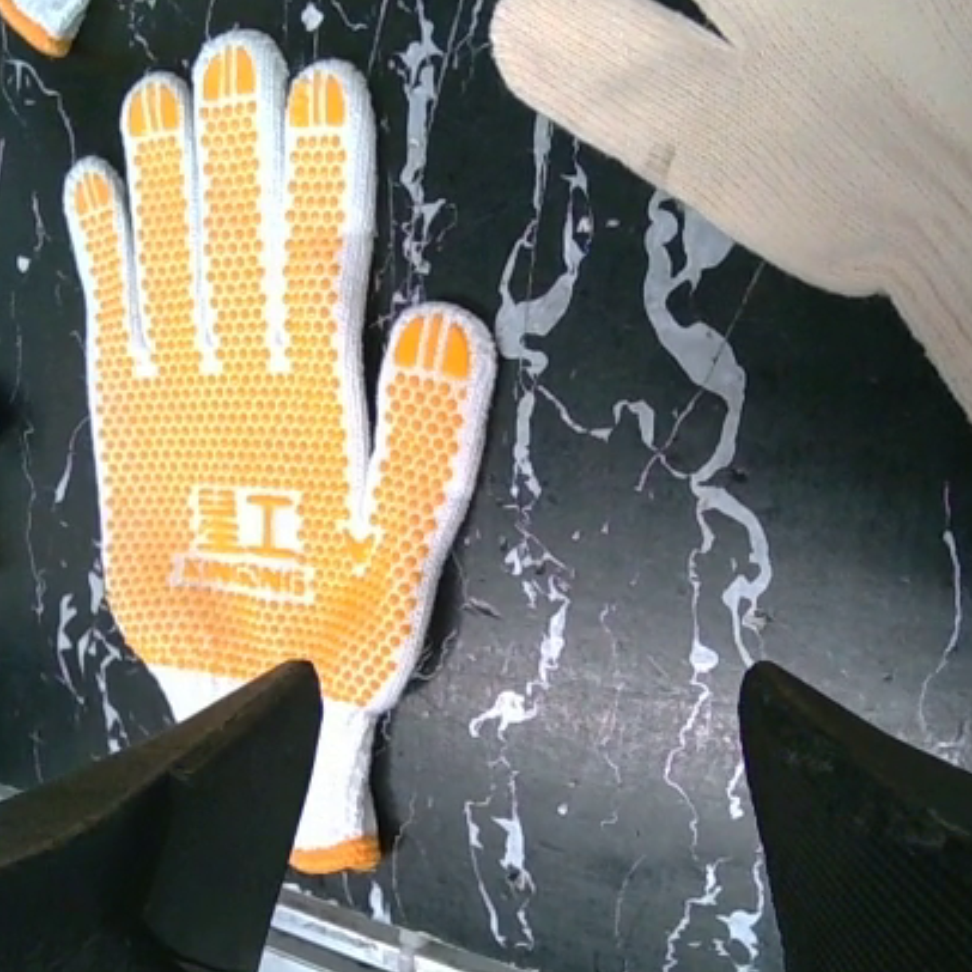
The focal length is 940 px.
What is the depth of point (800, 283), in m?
0.20
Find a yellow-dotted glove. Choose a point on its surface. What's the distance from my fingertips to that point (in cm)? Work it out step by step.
Where the fingertips would meet: at (529, 682), depth ≈ 14.9 cm
Yellow-dotted glove: at (269, 542), depth ≈ 27.1 cm
Forward = object depth − fingertip depth = 27.1 − 14.9 = 12.2 cm
Right of the fingertips ≈ -7.7 cm
Down from the fingertips ≈ -2.4 cm
Total distance = √(forward² + right² + down²) = √(12.2² + (-7.7)² + (-2.4)²) = 14.6 cm
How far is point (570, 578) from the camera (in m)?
0.24
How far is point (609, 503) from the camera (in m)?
0.23
